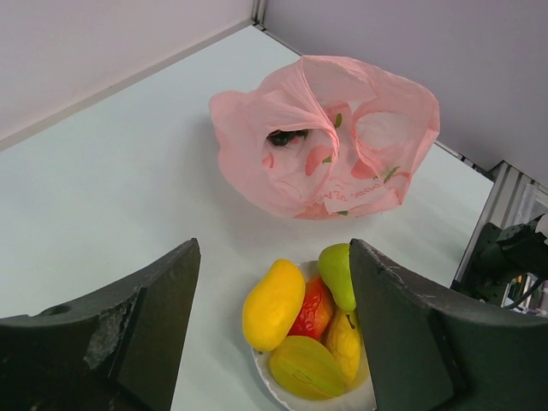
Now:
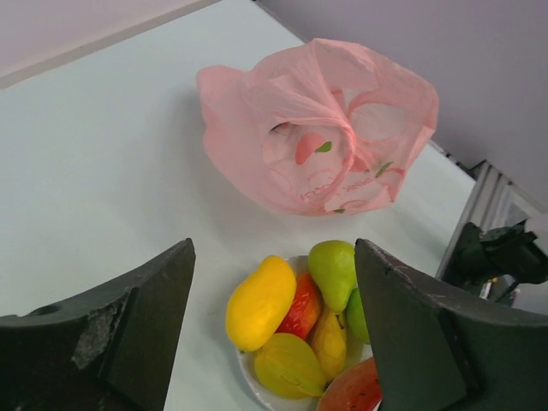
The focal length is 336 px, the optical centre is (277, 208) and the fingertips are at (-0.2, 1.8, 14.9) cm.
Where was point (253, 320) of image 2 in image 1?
[267, 322]
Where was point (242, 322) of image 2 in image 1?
[257, 324]
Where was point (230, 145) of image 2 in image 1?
[236, 158]
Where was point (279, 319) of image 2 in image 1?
[291, 320]
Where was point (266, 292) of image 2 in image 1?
[277, 294]
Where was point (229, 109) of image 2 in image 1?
[232, 125]
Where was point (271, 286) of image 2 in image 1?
[282, 288]
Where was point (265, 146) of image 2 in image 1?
[276, 160]
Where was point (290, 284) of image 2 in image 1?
[299, 286]
